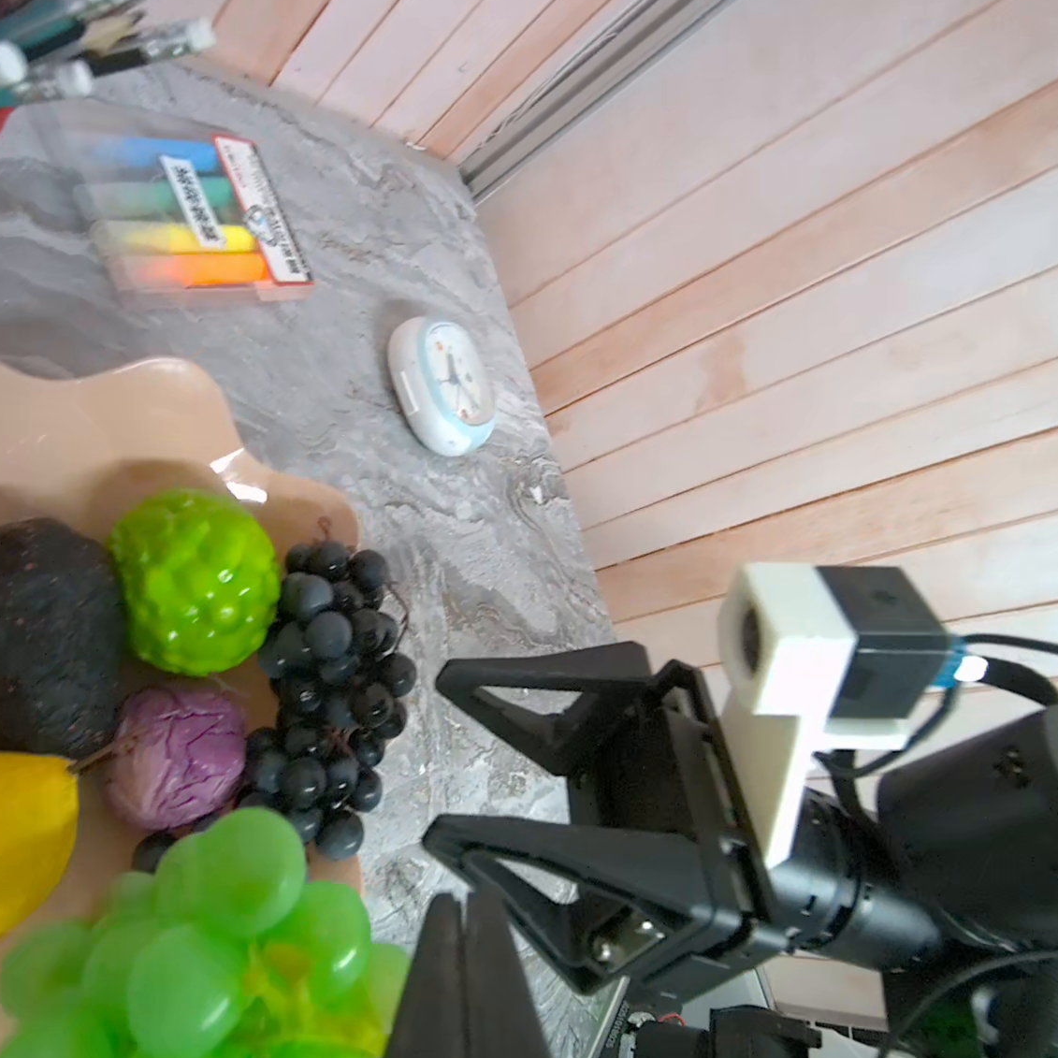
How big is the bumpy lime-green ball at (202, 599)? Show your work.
Real size ~ 7.0 cm
Edge pixels: (178, 490), (219, 670)
Size in the image = sqrt((219 - 178)**2 + (670 - 490)**2) = 185 px
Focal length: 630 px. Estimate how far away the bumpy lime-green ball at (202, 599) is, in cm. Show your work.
Depth = focal length * real size / size in the image = 630 * 7.0 / 185 = 23.8 cm
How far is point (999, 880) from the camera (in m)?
0.195
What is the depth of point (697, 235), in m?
0.634
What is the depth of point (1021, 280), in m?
0.520
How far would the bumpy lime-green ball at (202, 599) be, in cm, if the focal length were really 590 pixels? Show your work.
Depth = focal length * real size / size in the image = 590 * 7.0 / 185 = 22.3 cm
